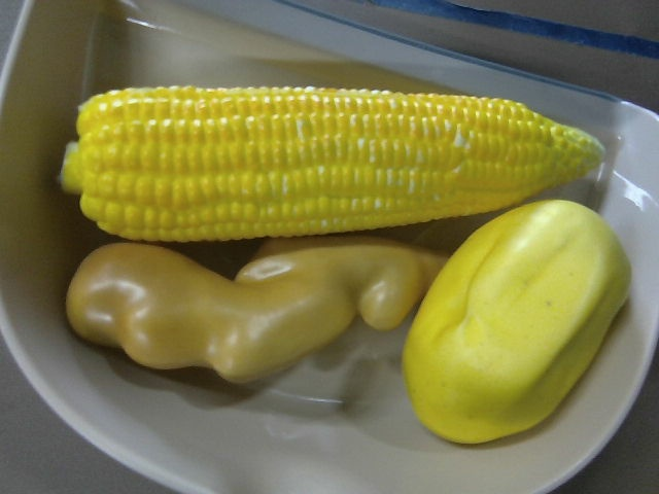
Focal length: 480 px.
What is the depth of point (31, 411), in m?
0.175
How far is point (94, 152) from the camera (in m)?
0.142
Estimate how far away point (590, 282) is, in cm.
15.2
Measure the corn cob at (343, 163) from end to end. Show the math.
Physical span ≈ 19.6 cm
Edges: (64, 163), (599, 163)
Span in the image = 599 - 64 = 535 px
